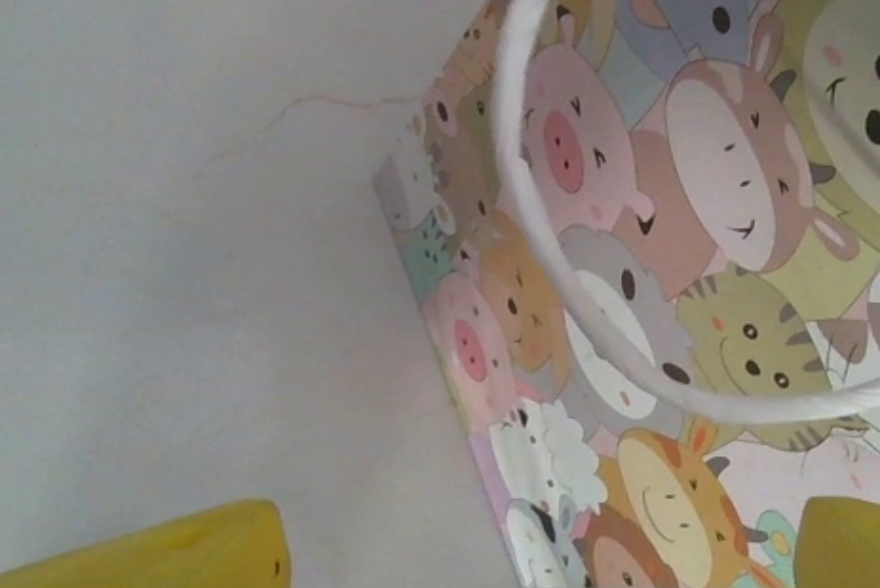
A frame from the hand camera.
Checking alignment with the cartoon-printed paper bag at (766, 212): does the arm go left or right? right
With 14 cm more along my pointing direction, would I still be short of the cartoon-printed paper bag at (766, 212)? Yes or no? no
